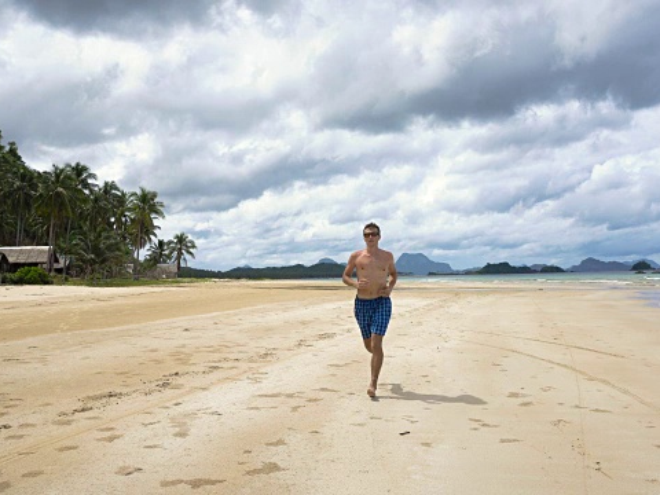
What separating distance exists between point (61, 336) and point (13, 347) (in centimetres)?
139

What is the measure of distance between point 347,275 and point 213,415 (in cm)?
223

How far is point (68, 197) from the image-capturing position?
54506 millimetres

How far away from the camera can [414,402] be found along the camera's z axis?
17.1ft

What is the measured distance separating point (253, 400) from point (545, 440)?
281cm

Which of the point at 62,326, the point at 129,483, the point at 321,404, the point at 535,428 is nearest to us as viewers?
the point at 129,483

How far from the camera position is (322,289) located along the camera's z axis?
38047mm

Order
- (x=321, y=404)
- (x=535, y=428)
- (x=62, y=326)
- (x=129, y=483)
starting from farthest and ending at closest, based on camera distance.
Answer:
(x=62, y=326) > (x=321, y=404) > (x=535, y=428) > (x=129, y=483)

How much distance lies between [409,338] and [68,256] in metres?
59.5

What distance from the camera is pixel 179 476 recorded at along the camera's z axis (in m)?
3.37

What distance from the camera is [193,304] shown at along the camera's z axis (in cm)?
1941

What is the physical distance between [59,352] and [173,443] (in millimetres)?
5176

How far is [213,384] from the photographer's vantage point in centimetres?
606

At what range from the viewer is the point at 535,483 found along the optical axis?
313cm

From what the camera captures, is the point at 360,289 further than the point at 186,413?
Yes

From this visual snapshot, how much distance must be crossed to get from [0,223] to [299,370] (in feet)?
230

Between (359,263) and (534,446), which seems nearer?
(534,446)

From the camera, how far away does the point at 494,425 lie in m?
4.34

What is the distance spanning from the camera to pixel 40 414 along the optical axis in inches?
193

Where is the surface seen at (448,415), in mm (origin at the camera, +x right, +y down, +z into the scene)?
(1110, 1568, 4672)

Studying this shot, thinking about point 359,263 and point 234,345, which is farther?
point 234,345

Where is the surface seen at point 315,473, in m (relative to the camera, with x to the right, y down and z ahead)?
(-0.09, 1.48, 3.35)

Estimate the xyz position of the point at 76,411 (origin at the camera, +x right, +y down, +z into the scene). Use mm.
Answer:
(-2369, 1545, 4978)
